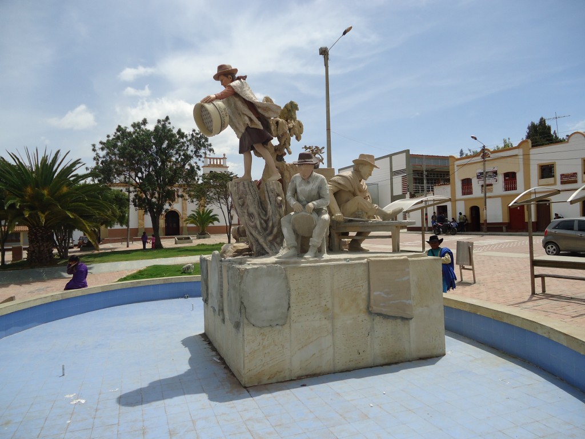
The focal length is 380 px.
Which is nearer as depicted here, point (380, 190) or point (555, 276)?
point (555, 276)

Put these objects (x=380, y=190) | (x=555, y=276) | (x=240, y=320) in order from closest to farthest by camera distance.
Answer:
(x=240, y=320) < (x=555, y=276) < (x=380, y=190)

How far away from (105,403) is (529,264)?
41.5 ft

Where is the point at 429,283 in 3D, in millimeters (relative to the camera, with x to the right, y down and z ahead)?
(1827, 850, 5137)

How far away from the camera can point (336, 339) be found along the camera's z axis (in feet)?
15.3

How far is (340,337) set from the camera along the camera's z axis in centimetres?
469

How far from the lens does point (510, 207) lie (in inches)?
326

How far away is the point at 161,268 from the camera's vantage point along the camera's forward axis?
14.8m

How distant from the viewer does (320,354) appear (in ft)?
15.1

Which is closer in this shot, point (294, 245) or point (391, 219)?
point (294, 245)

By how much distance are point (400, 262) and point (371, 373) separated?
4.66 feet

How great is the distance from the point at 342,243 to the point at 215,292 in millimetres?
2225

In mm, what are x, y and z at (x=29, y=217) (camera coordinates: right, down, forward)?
(-10725, -82, 15719)

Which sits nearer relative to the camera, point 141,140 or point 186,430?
point 186,430

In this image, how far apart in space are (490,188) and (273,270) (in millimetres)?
31372

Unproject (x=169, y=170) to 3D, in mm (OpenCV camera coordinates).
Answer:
(-8157, -3251, 25609)

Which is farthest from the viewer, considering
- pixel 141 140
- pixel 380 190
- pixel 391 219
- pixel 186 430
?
pixel 380 190

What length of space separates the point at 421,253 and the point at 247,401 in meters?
2.96

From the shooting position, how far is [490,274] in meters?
11.0

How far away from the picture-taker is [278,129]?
246 inches

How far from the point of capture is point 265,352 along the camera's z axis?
172 inches

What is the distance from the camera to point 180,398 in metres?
4.14

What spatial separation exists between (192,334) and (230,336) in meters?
2.16
